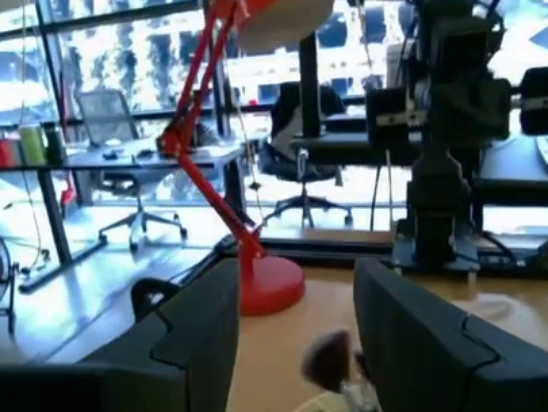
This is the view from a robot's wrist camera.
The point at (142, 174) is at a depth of 118.9 inches.
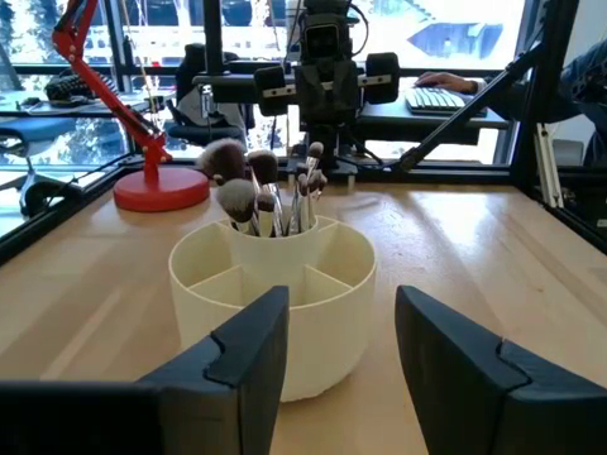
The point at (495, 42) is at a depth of 125.1 inches.
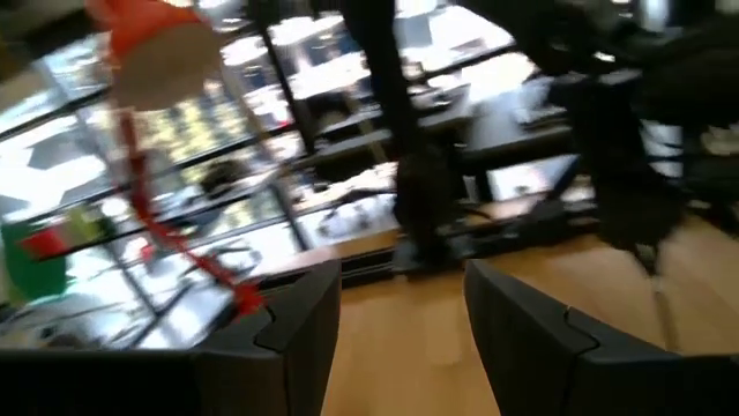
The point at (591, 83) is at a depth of 12.0 inches.
